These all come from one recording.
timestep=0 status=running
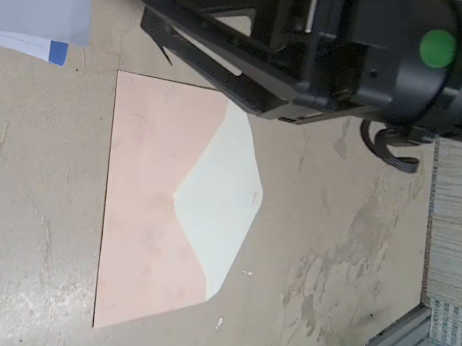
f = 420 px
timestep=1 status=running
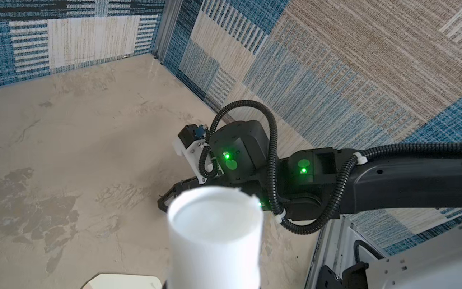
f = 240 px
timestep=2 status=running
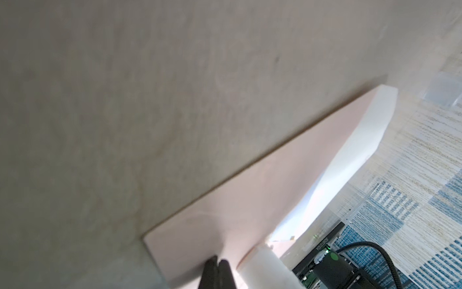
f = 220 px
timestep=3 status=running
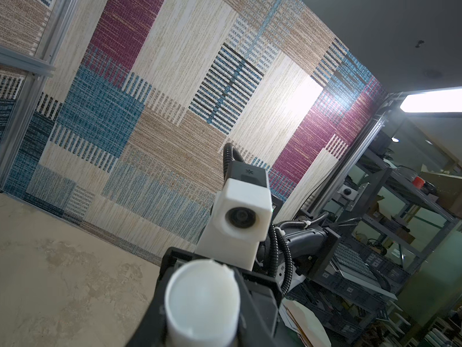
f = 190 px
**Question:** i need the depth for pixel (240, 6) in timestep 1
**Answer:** 65.5 cm

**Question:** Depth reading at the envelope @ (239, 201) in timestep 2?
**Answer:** 7.8 cm

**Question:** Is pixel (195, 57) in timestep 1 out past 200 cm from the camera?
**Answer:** no

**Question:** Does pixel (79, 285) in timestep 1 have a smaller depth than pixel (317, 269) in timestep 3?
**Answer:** yes

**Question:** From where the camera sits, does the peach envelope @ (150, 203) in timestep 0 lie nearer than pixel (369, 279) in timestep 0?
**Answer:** yes

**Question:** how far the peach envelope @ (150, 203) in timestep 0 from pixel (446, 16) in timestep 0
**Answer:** 19.4 cm

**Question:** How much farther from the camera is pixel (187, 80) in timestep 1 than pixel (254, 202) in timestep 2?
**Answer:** 74.6 cm

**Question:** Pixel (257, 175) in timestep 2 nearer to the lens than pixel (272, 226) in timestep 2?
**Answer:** yes

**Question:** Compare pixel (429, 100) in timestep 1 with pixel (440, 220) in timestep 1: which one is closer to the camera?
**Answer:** pixel (429, 100) in timestep 1

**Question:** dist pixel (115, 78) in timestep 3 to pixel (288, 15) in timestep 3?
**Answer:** 55.8 cm

